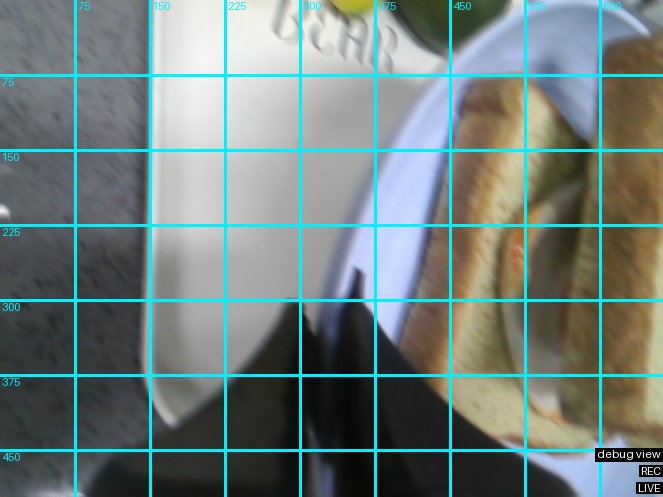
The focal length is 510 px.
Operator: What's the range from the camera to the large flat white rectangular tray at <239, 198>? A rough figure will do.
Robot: 23 cm.
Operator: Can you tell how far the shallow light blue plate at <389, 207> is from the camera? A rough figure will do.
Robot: 16 cm.
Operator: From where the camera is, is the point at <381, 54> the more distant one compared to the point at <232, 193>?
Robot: Yes.
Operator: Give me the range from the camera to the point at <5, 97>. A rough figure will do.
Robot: 18 cm.
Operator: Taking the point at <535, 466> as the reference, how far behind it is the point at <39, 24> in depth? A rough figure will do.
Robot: 13 cm.
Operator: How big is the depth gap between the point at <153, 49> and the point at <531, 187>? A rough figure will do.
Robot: 4 cm.
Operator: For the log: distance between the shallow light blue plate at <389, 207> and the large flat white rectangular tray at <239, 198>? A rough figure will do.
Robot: 9 cm.
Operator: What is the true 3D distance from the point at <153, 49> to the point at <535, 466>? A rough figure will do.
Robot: 20 cm.
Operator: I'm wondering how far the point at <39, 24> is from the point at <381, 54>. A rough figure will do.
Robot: 18 cm.
